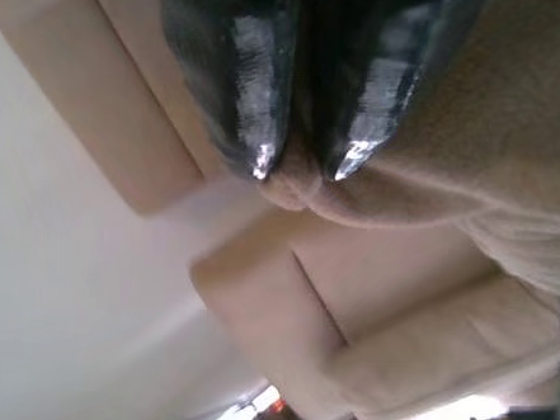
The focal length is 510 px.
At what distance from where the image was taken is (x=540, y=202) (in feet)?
0.341

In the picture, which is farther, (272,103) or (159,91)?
(159,91)

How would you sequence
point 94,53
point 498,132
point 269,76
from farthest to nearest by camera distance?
point 94,53 → point 498,132 → point 269,76

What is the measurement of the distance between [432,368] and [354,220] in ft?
3.268

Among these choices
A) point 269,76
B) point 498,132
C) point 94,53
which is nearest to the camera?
point 269,76

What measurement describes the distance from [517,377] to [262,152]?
1.123 metres

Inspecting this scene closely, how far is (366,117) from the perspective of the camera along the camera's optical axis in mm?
72

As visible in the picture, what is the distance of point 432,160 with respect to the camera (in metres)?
0.100

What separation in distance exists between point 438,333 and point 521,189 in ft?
3.214

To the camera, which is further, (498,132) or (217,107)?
(498,132)

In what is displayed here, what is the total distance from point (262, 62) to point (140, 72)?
3.408 feet

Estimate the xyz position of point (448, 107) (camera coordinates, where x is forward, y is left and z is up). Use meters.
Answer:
(0.097, -0.031, 0.019)

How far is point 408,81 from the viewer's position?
6.7cm

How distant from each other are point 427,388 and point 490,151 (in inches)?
40.76

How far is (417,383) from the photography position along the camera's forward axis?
1.028m

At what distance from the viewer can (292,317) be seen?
40.14 inches

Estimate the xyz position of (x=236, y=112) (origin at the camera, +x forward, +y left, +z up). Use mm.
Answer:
(69, 6, 13)

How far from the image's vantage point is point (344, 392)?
104.6cm

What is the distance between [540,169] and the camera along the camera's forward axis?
0.331ft

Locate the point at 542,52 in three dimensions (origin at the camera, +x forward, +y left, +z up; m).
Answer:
(0.092, -0.046, 0.028)

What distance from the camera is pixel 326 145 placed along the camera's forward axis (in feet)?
0.269

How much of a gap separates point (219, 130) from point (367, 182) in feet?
0.142

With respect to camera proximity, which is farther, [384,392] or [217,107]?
[384,392]
